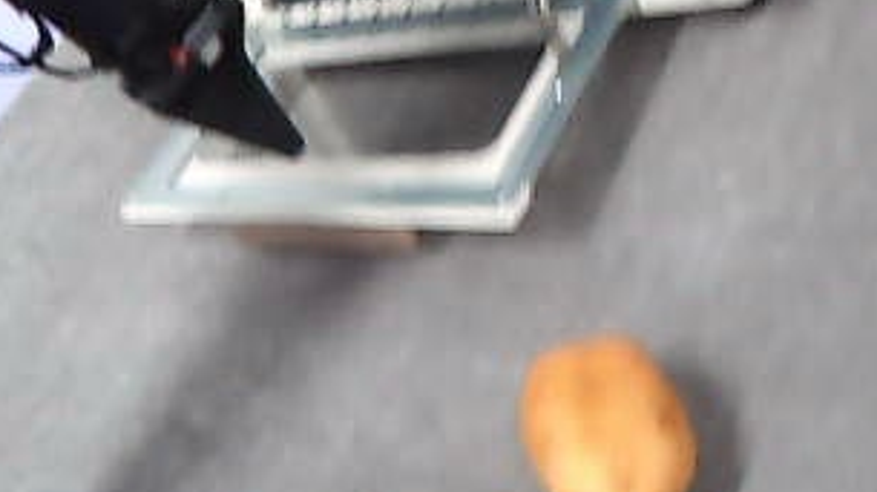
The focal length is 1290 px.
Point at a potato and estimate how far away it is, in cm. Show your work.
Pixel: (608, 430)
Endpoints: (529, 464), (687, 411)
Size in pixels = sqrt((687 - 529)**2 + (464 - 411)**2) = 167 px
Real size ~ 6.5 cm
Distance = focal length * real size / size in pixels = 1290 * 6.5 / 167 = 50.2 cm
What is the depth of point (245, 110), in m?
0.612
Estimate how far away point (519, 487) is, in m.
0.565
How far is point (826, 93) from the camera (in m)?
0.612
